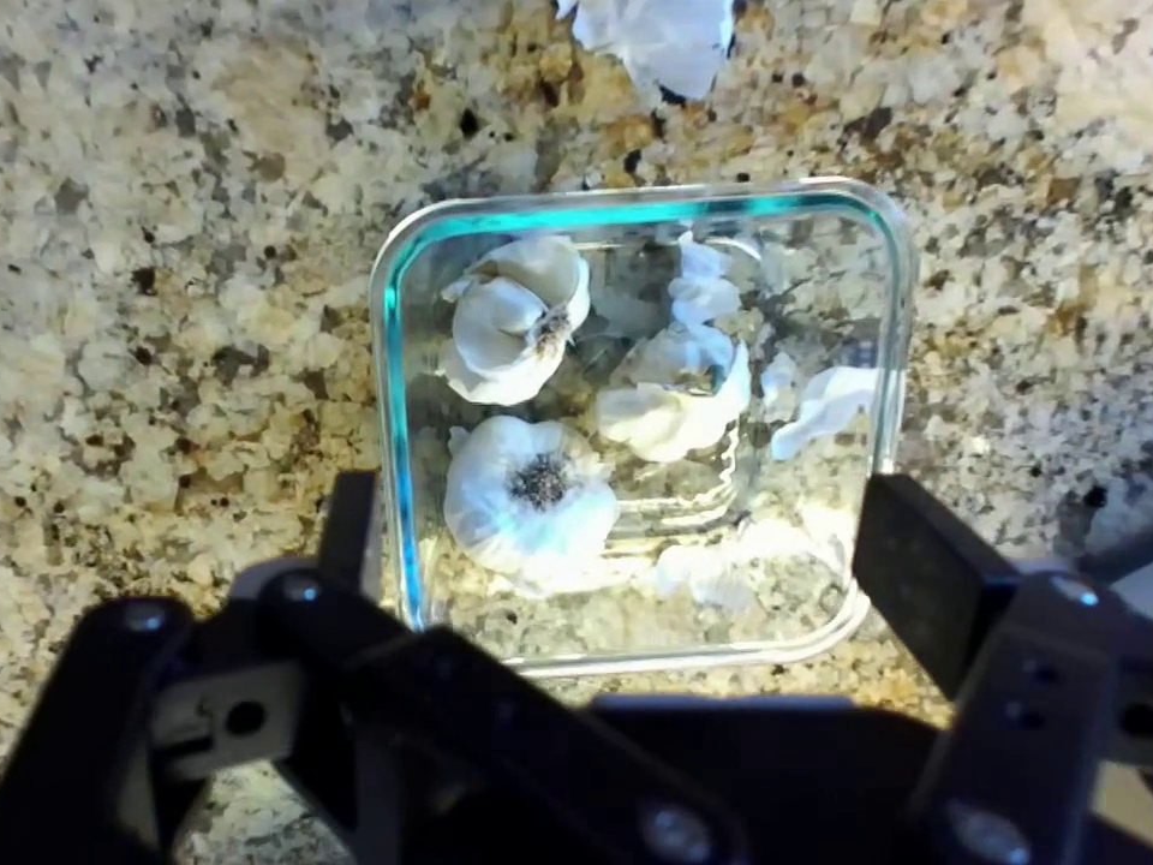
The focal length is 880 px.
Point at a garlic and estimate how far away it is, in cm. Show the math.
Location: (519, 296)
Endpoints: (511, 404), (519, 240)
Size in the image = √((519 - 511)² + (404 - 240)²) = 164 px
True size ≈ 5.5 cm
Distance = focal length × true size / size in the image = 880 × 5.5 / 164 = 29.5 cm
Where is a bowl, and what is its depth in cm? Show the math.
Location: (711, 584)
Endpoints: (382, 443), (900, 416)
Size in the image = √((900 - 382)² + (443 - 416)²) = 519 px
True size ≈ 20.3 cm
Distance = focal length × true size / size in the image = 880 × 20.3 / 519 = 34.4 cm
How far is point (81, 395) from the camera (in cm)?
33.0
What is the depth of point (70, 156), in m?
0.301
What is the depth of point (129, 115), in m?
0.297
